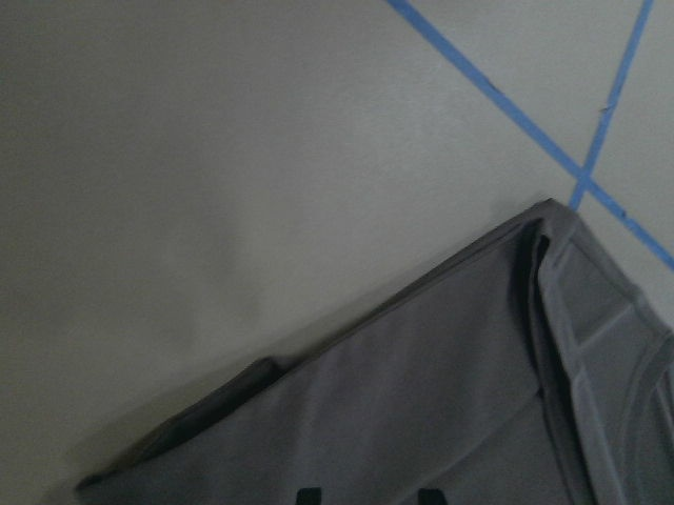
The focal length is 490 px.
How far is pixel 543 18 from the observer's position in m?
0.306

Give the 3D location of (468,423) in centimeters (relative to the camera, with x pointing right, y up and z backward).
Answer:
(7.3, -9.5, -27.6)

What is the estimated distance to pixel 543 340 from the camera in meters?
0.304

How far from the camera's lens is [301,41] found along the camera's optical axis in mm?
239

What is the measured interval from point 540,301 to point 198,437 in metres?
0.213

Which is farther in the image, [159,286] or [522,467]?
[522,467]

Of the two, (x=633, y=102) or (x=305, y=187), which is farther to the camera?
(x=633, y=102)

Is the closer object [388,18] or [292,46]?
[292,46]

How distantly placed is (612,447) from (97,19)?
38.9 cm

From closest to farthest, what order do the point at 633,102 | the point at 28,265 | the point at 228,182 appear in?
1. the point at 28,265
2. the point at 228,182
3. the point at 633,102

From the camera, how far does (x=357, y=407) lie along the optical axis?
25.1cm

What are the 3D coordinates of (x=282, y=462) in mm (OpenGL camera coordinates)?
(-26, -99, -233)

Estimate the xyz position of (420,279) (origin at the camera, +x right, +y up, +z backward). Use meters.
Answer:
(0.045, -0.013, -0.267)

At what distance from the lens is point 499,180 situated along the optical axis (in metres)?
0.291

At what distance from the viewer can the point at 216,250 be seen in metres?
0.221

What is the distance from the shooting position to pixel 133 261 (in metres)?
0.207

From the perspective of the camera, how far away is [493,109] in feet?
0.945

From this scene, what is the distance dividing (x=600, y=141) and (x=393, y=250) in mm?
177

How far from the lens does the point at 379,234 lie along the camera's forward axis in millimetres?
257

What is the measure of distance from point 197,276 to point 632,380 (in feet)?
1.007

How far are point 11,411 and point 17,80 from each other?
129 mm

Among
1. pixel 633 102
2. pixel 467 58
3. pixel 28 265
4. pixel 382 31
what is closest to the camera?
pixel 28 265

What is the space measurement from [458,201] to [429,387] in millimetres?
105
